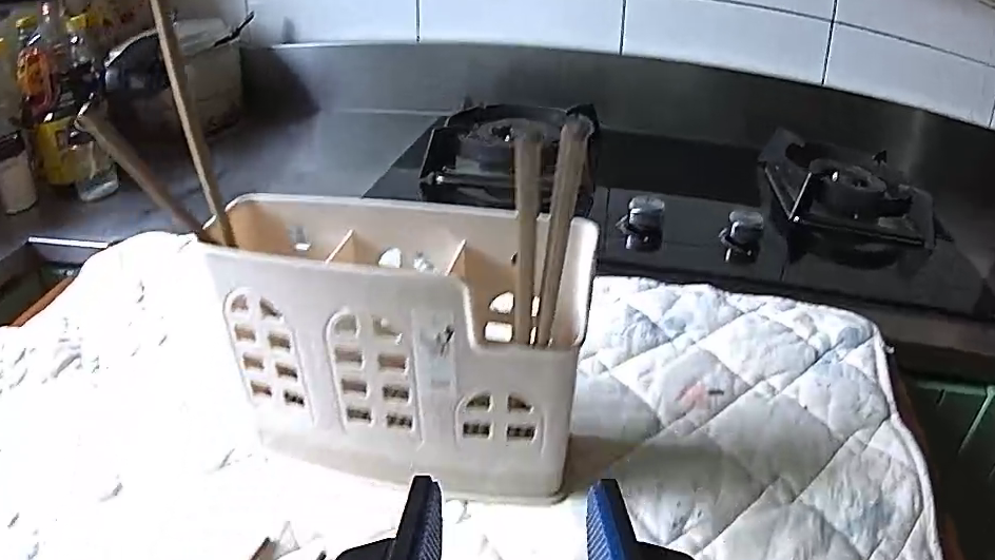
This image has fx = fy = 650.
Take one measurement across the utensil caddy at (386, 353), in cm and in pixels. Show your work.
True size ≈ 15.1 cm
Opposite edges: (375, 476), (400, 203)
Apparent size = √((400 - 375)² + (476 - 203)²) = 274 px
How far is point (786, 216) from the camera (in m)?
0.732
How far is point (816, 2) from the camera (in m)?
0.824
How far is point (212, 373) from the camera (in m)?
0.436
